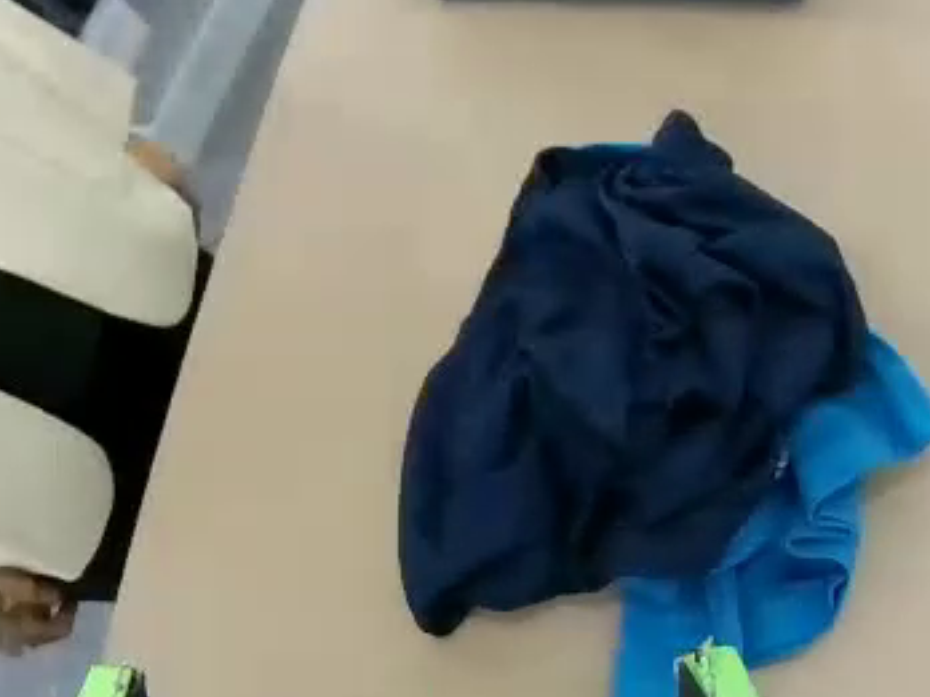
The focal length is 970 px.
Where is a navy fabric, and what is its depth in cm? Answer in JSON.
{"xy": [664, 311], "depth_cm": 44.2}
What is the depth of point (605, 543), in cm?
47.5
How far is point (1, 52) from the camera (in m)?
0.661
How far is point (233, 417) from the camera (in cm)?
63.2
